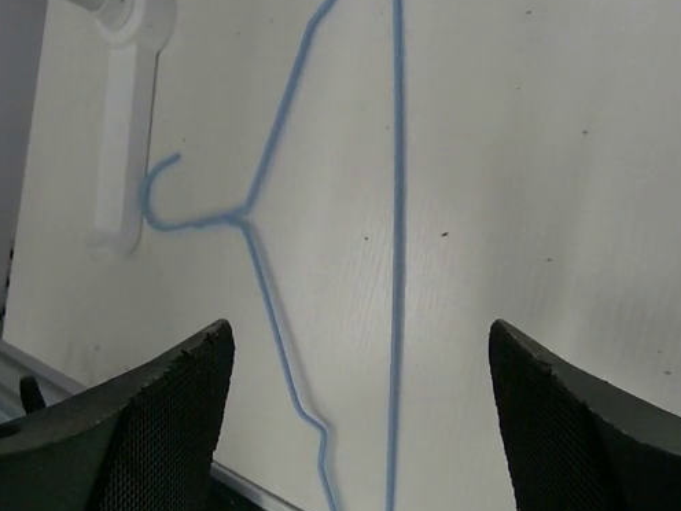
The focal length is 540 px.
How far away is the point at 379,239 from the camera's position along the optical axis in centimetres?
31.1

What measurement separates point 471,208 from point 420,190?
0.031 meters

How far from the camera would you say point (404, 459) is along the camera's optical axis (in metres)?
0.300

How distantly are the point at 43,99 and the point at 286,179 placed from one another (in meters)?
0.290

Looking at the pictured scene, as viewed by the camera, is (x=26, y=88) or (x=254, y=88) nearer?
(x=254, y=88)

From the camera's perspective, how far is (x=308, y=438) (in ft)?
1.103

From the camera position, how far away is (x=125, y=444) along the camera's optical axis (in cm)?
8.4

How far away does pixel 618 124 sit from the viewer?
0.800 feet

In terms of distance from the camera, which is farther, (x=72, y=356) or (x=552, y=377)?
(x=72, y=356)

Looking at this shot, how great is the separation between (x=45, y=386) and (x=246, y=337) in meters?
0.241

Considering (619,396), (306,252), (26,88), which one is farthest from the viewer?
(26,88)

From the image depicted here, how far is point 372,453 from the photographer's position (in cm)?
31.1

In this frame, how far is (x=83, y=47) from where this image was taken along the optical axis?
1.524 ft

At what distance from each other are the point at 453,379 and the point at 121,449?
0.227 meters

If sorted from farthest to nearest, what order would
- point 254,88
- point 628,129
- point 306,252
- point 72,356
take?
point 72,356
point 254,88
point 306,252
point 628,129

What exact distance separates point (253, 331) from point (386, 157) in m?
0.145

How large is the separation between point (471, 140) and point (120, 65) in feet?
0.900

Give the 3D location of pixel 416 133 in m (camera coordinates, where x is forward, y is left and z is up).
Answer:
(0.299, -0.043, 0.068)

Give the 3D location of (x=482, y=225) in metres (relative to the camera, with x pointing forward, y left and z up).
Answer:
(0.279, -0.075, 0.015)

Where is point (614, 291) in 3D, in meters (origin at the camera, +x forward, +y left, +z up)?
(0.244, -0.128, -0.017)

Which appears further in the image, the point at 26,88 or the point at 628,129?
the point at 26,88

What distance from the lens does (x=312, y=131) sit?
0.338 metres

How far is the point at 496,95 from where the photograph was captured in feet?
0.904
